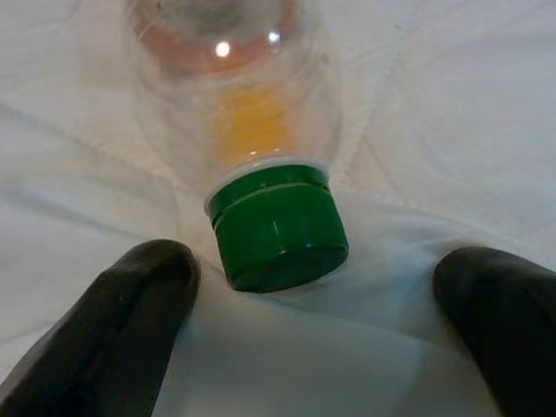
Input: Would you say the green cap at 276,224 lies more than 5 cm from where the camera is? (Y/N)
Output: Y
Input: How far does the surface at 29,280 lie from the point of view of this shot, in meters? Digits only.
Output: 0.107
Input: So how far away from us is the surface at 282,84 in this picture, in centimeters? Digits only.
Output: 12.5
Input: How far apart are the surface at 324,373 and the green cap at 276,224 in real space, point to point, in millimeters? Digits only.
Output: 35
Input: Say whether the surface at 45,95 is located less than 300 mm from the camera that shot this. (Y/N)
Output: Y
